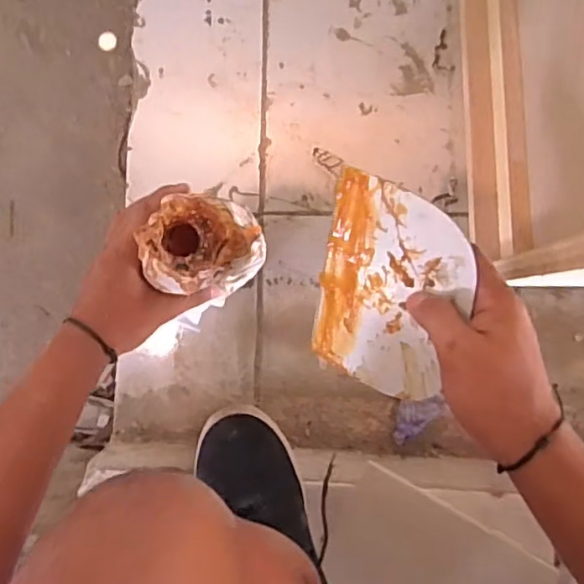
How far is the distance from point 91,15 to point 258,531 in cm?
80.9

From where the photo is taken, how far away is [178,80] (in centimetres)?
72.5

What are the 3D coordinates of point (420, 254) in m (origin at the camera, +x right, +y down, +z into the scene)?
(0.083, -0.026, 0.385)

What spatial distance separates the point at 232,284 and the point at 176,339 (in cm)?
23.2

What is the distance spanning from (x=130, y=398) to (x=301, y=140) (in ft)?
1.226

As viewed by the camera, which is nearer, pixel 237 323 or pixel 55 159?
pixel 237 323

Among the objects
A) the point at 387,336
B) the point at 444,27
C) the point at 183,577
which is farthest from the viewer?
the point at 444,27

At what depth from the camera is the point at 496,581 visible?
2.018 feet

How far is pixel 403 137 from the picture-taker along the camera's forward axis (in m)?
0.704

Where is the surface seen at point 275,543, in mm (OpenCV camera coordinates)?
(-8, 117, 306)

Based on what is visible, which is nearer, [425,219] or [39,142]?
[425,219]

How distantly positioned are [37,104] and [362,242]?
68.8 cm

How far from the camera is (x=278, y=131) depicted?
715 millimetres

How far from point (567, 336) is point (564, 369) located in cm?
3.8

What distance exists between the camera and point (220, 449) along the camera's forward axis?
59.8cm

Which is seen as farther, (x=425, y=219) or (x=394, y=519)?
(x=394, y=519)

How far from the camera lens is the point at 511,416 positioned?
13.08 inches

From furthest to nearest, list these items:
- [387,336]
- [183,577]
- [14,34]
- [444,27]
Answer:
[14,34] > [444,27] > [387,336] > [183,577]

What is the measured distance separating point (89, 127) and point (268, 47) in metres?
0.331

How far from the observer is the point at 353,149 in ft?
2.323

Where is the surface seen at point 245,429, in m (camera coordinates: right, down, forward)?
(-0.045, 0.128, 0.603)

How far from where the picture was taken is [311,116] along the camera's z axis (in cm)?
71.0

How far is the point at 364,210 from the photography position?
0.409 meters
